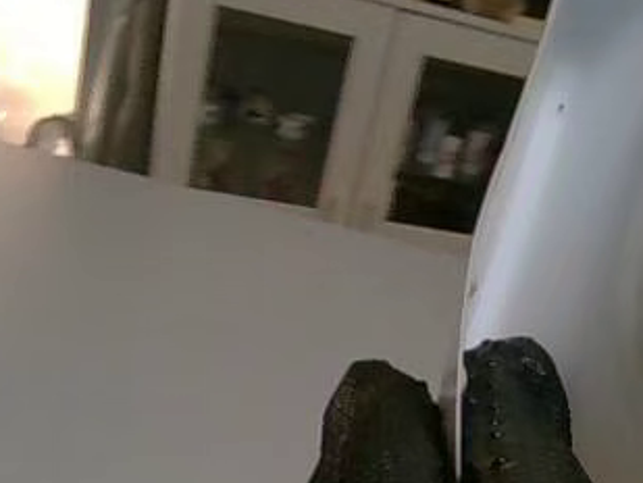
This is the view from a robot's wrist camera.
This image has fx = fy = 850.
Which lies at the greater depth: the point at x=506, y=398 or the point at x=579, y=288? The farther one is the point at x=579, y=288.
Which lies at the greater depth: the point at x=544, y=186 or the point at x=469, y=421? The farther one is the point at x=544, y=186.
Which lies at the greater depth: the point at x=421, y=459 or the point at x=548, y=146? The farther one is the point at x=548, y=146.
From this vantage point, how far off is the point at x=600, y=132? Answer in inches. Somewhere near 4.2 in.
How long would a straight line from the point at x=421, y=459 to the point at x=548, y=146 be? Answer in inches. They're about 2.0 in apart.
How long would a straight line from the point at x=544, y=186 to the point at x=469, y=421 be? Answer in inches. Just about 1.5 in.
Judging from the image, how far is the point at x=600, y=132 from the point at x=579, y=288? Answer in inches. Somewhere around 0.8 in.
